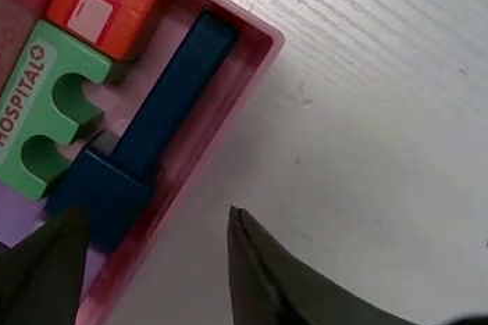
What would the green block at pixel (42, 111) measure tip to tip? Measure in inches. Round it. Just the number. 2
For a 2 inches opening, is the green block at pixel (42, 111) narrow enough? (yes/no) yes
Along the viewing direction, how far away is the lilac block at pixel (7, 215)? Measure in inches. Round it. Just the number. 8
